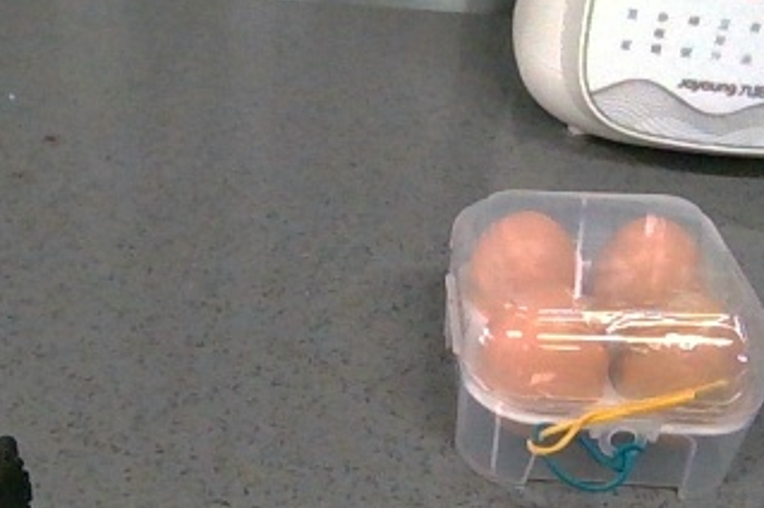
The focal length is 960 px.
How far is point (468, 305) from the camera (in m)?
0.325
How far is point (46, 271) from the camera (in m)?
0.413
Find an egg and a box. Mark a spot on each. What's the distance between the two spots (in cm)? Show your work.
Egg: at (650, 262), depth ≈ 34.2 cm
Box: at (607, 327), depth ≈ 30.0 cm
Gap across the image ≈ 3.5 cm
Depth gap = 34.2 - 30.0 = 4.2 cm
Distance = sqrt(gap across the image^2 + depth gap^2) = sqrt(3.5^2 + 4.2^2) = 5.5 cm
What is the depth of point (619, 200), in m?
0.359
